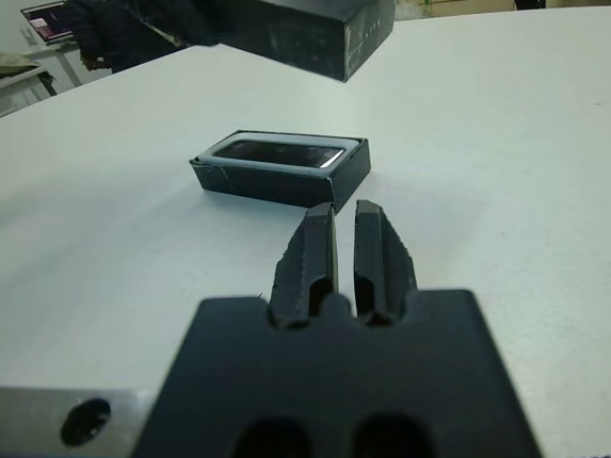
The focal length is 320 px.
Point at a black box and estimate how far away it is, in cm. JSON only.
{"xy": [302, 190], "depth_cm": 17.6}
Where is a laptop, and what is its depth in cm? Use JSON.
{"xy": [43, 18], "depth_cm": 210.0}
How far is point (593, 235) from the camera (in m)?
0.135
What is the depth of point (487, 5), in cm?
233.1
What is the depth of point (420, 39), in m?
0.479
